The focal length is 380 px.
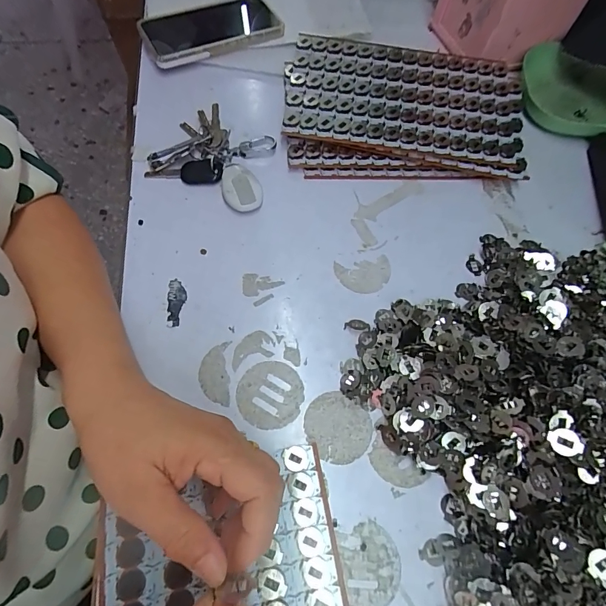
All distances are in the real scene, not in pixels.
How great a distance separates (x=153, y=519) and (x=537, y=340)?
0.302 m

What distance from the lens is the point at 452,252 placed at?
375mm

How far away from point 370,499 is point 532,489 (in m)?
0.111

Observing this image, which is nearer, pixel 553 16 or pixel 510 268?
pixel 510 268

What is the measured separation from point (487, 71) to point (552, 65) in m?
0.105

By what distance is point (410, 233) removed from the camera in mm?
382

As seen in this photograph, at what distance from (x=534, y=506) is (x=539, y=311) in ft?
0.502

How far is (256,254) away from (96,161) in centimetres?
131.3

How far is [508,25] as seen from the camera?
41.5 centimetres

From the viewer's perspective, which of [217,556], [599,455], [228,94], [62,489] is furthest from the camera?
[228,94]

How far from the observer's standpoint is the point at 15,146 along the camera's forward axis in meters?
0.259

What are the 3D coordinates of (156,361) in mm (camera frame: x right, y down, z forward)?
(-122, 49, 317)

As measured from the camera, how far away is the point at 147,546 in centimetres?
26.0

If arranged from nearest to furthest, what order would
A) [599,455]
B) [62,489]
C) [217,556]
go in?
[217,556], [599,455], [62,489]

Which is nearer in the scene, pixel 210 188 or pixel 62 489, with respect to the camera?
pixel 62 489

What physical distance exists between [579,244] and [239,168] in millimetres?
355

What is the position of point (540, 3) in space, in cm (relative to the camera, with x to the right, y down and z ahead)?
(25.2, -31.8, 40.4)

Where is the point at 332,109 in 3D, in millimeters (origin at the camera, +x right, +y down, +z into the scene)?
(32, -209, 413)

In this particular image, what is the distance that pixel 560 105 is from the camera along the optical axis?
466 millimetres

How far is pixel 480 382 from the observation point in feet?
0.940

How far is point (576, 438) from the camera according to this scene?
0.256 m

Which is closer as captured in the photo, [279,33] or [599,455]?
[599,455]

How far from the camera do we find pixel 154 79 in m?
0.477
